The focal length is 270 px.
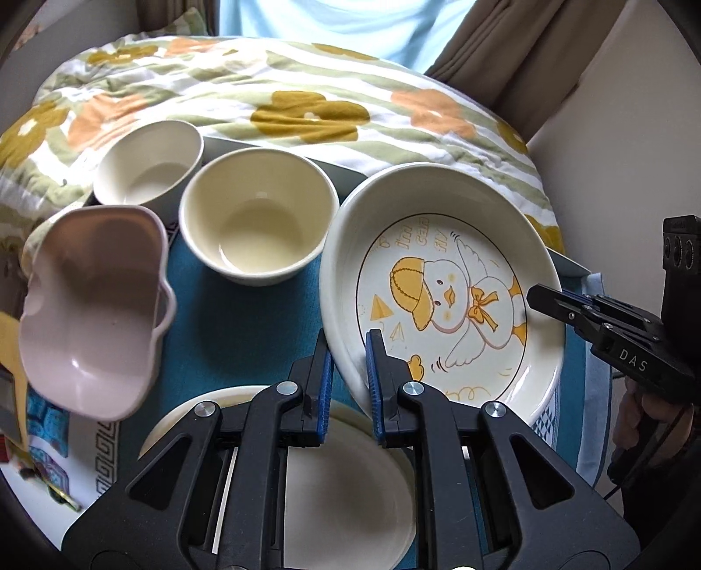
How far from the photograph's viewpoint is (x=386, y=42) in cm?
91.0

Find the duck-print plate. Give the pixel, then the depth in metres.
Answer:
[443,285], 0.153 metres

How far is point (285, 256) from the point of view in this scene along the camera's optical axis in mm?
214

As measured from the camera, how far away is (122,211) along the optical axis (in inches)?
5.37

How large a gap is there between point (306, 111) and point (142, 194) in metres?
0.486

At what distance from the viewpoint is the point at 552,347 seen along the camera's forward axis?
13.9 cm

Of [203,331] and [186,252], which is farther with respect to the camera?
[186,252]

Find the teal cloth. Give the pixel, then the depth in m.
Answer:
(246,325), 0.188 m

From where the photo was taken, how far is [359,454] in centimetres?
13.6

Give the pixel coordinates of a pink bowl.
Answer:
[97, 316]

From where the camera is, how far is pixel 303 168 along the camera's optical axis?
0.197 m

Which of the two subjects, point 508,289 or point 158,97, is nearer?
point 508,289

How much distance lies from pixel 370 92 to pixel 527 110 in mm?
777

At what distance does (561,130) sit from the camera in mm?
753

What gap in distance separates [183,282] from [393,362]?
17.8 centimetres

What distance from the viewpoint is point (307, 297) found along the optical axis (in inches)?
8.26

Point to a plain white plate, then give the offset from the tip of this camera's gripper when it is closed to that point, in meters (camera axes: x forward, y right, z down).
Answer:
[351, 482], offset (0.005, 0.000, 0.105)

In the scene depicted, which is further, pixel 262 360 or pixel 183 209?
pixel 262 360

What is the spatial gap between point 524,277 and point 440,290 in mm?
78

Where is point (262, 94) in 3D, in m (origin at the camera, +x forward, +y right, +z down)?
(0.548, -0.221, -0.433)

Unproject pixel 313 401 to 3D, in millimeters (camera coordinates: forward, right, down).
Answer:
(74, -11, 40)
